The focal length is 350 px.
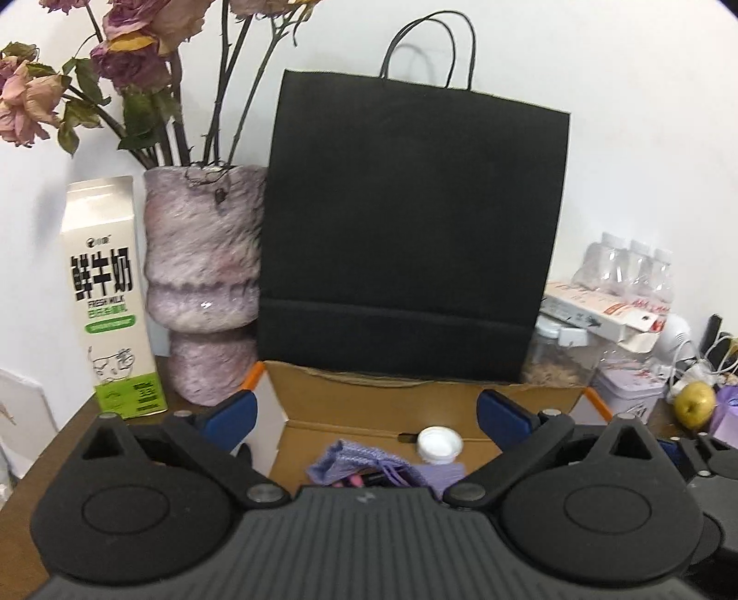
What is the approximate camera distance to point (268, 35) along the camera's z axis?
293 mm

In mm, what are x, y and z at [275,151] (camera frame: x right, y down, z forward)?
(-74, -126, 249)

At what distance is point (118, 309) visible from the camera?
0.245 meters

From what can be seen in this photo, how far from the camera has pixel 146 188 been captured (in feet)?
0.802

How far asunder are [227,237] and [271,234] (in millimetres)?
39

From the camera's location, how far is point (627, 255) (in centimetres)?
37.7

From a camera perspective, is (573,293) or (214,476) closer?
(214,476)

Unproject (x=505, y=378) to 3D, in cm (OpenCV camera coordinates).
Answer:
(13.4, 6.8, 31.1)

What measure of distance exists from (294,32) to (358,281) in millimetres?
301

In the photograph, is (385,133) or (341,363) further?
(341,363)

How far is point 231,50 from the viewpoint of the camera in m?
0.186

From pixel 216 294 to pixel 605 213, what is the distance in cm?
47.8

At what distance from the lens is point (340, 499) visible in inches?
2.28

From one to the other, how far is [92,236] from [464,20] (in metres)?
0.450

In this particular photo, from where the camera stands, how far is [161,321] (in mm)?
273

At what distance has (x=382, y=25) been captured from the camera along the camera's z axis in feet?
0.965

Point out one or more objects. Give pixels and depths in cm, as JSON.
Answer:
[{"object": "white-capped bottle", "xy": [439, 446], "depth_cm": 28.9}, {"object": "tall black paper bag", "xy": [410, 231], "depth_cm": 27.2}, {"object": "purple knitted cloth", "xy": [365, 466], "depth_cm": 20.4}, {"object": "open cardboard box", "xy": [369, 401], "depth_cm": 30.6}, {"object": "milk carton", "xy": [111, 296], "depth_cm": 23.8}]

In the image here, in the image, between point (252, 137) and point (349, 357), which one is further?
point (252, 137)
